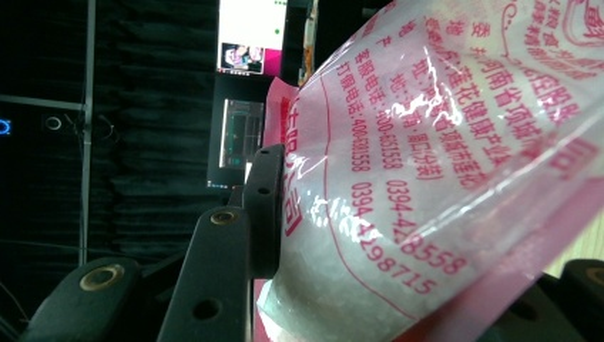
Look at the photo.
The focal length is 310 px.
Prompt: Which one is deeper in the image, pixel (258, 133) or pixel (44, 217)?
Response: Pixel (44, 217)

Prompt: How much distance separates the camera from pixel (87, 158)? Report lengths in metres.
Response: Approx. 2.13m

Prompt: What depth would a depth sensor at the camera report for pixel (91, 240)? Report lengths in metres.
Response: Approx. 2.22m

Prompt: Along the viewing direction, how far away is pixel (19, 312)? Report lengths in metres.
Response: Approx. 2.26m

